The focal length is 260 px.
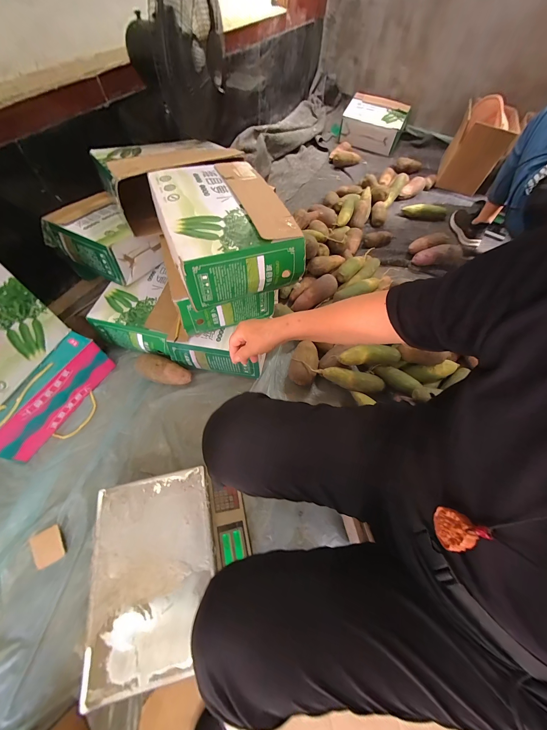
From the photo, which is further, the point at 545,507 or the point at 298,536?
the point at 298,536

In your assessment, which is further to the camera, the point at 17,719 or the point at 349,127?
the point at 349,127

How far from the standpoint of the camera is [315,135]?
167.2 cm

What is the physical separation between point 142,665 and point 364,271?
1149 millimetres

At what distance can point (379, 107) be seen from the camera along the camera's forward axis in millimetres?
1615

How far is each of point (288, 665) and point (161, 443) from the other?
1.955 feet

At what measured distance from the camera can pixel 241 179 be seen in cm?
62.9

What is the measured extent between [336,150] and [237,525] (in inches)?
76.03

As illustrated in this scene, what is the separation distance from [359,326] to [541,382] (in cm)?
23.1

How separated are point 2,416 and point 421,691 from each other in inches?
34.72

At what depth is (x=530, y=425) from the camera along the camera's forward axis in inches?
6.88

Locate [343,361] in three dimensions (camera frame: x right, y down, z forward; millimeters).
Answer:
(210, -10, 775)

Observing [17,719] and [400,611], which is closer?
[400,611]

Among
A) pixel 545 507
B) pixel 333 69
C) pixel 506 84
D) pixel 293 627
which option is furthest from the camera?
pixel 333 69

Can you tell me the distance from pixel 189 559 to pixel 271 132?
6.351 ft

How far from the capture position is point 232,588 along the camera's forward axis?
0.279 meters

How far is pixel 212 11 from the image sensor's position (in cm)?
70.7

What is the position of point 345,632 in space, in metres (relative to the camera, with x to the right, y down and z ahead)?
(0.070, 0.257, 0.250)

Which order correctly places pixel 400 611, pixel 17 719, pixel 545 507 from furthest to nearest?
pixel 17 719
pixel 400 611
pixel 545 507

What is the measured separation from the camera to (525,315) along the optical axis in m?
0.172

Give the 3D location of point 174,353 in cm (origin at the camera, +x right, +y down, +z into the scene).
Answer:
(-29.4, -3.3, 77.4)

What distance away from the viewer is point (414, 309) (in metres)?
0.326

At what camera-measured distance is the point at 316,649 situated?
0.238m
